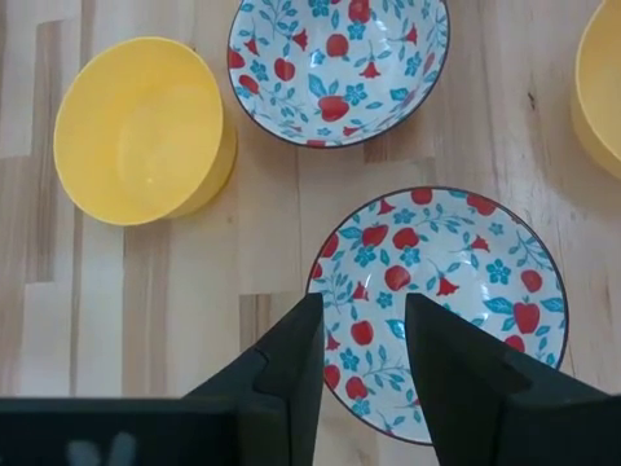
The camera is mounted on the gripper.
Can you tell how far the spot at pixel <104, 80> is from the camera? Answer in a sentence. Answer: The distance from the camera to the spot at pixel <104, 80> is 28.4 cm.
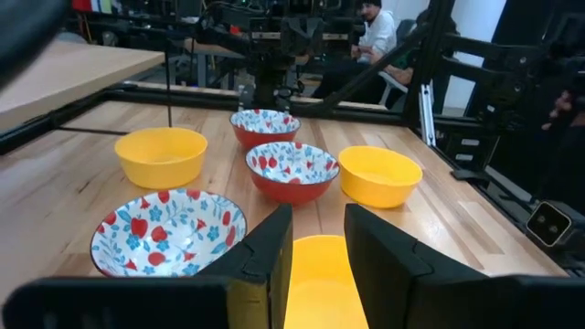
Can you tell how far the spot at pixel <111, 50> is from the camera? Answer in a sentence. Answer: The distance from the camera to the spot at pixel <111, 50> is 43.1 cm.
